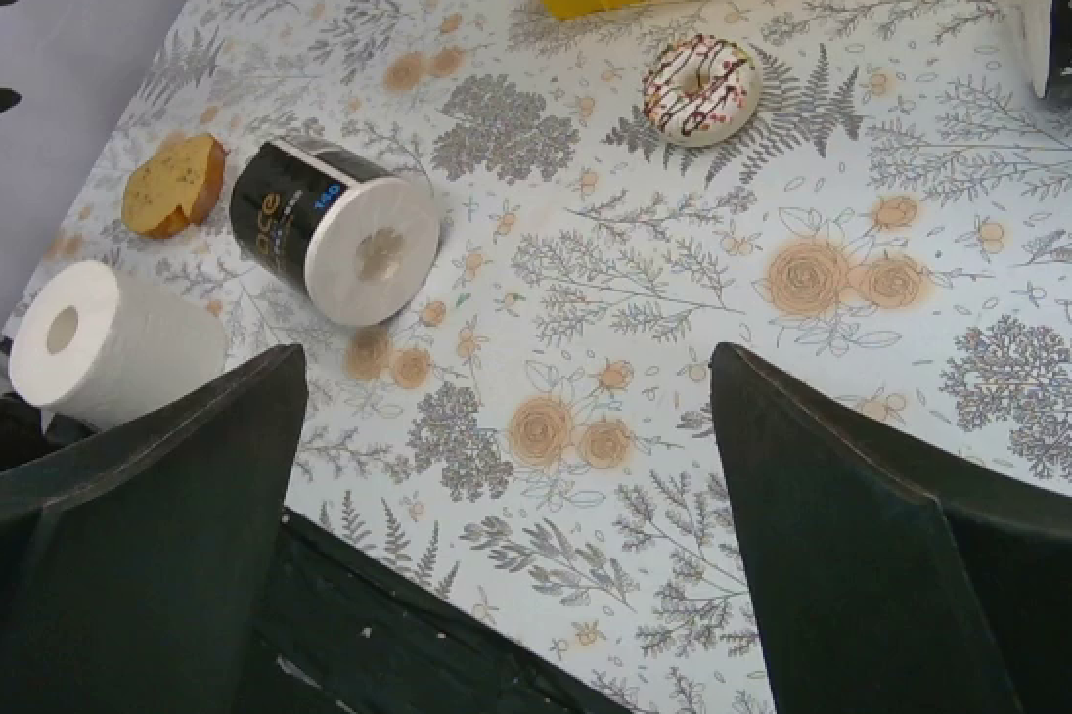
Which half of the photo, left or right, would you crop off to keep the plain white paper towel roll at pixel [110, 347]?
right
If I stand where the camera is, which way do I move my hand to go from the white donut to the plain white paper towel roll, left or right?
left
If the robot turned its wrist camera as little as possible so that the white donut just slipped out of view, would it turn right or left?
left
